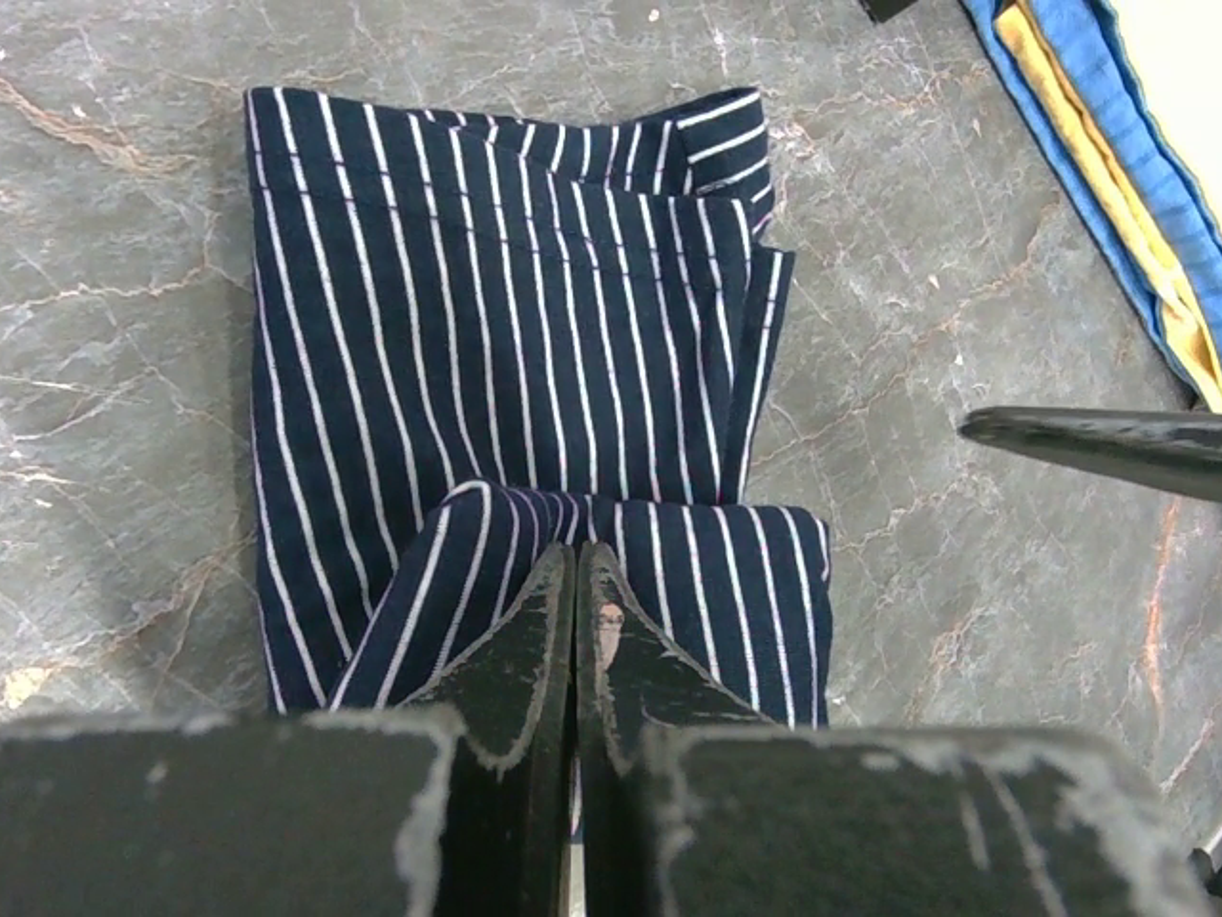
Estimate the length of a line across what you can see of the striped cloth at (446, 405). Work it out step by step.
Actual size ≈ 9.9 cm
Endpoints: (252, 405), (758, 405)
Size in pixels = 758 - 252 = 506 px
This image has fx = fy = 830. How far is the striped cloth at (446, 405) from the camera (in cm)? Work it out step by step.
Depth = focal length * actual size / size in pixels = 830 * 9.9 / 506 = 16.2 cm
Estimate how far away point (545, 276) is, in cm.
16.2
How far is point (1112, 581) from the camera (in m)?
0.271
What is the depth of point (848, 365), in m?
0.217
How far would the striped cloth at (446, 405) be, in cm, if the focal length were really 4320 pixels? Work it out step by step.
Depth = focal length * actual size / size in pixels = 4320 * 9.9 / 506 = 84.5 cm
